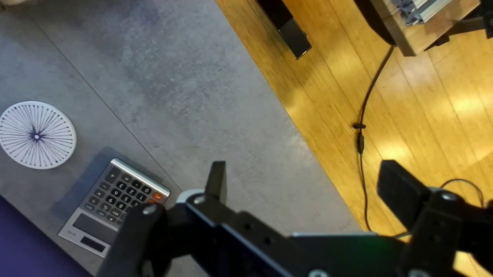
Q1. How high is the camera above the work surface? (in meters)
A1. Roughly 0.457 m.

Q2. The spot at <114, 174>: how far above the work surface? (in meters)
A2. Roughly 0.035 m.

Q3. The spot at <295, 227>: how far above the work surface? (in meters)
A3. Roughly 0.000 m.

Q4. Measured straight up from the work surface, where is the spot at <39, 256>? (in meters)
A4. Roughly 0.020 m.

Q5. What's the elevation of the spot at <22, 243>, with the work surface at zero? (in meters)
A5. Roughly 0.019 m.

